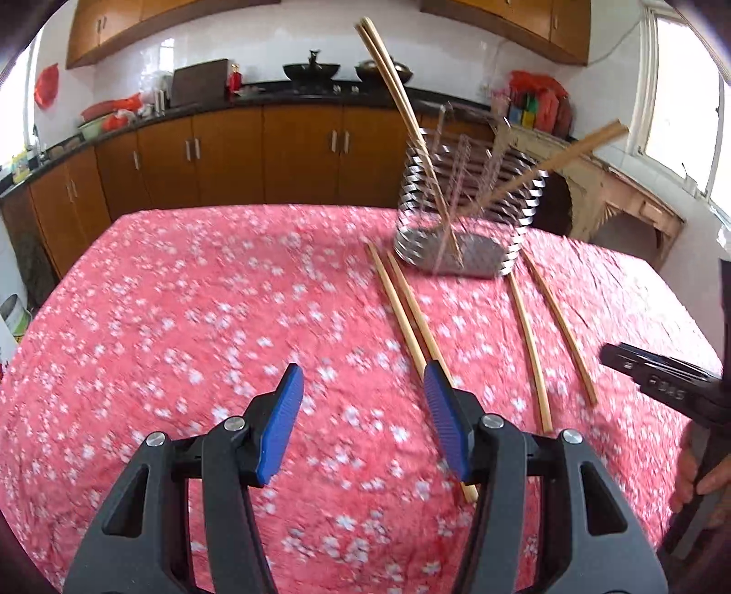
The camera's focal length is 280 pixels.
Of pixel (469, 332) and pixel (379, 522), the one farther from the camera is pixel (469, 332).
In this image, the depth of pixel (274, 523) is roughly 105 mm.
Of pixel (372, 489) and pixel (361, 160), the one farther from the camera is pixel (361, 160).
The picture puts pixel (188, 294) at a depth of 221 mm.
